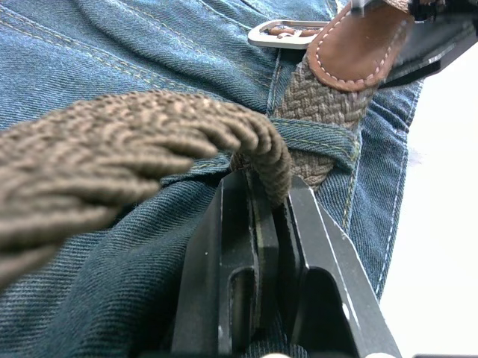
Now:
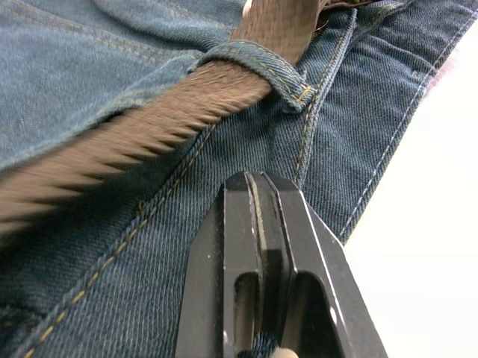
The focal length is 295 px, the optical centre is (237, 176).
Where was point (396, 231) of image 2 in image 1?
[414, 281]
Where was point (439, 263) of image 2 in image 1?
[449, 307]
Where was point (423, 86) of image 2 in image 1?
[405, 143]
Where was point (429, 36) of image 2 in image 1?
[398, 99]
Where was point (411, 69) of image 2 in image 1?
[393, 126]
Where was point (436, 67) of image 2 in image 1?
[408, 125]
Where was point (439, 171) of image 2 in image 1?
[430, 220]
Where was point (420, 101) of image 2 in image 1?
[407, 157]
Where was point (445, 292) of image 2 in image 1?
[460, 334]
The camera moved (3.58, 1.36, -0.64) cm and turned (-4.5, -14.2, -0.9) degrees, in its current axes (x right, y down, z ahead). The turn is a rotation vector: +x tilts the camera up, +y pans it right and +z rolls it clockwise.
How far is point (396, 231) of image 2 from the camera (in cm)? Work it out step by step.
In image 1: (414, 281)
Lens distortion: small
Corrected for the turn = (414, 281) rotated by (4.5, 14.2, 0.9) degrees = (524, 278)
Parallax in x = 524 - 396 = 128 px
Pixels from centre = 524 - 237 = 287 px
Depth = (focal length * move right - pixels from centre * move ahead) / parallax = (295 * 3.58 - 287 * (-0.64)) / 128 = (1056.1 - (-183.68)) / 128 = 1239.78 / 128 = 9.7 cm
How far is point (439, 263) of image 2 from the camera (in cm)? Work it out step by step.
In image 1: (449, 307)
Lens distortion: too large to triangulate
Depth by eye ≈ 9.3 cm
